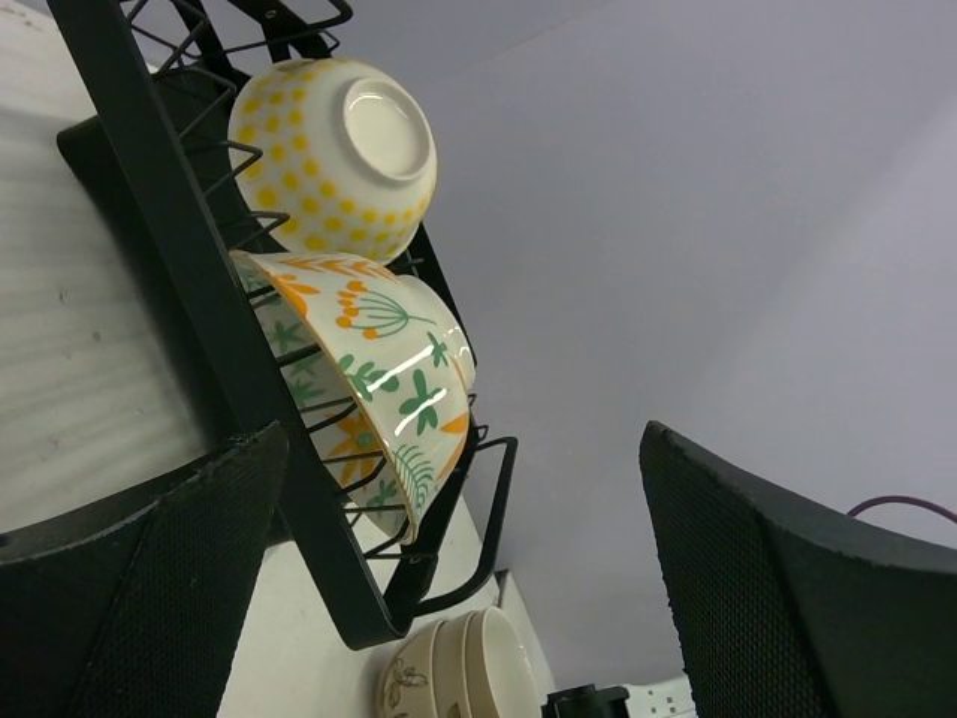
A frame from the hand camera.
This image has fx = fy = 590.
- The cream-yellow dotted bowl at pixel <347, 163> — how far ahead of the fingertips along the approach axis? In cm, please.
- about 18.6 cm
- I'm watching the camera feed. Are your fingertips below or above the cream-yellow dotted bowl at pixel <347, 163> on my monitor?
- below
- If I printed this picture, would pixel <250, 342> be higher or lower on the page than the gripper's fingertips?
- higher
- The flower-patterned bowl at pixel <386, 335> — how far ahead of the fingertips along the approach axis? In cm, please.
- about 4.4 cm
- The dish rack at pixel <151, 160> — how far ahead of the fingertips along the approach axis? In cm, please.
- about 7.5 cm
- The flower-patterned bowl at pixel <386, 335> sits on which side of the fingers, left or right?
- left
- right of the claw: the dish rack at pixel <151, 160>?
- no
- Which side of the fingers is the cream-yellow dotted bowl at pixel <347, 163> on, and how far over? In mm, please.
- 60 mm to the left
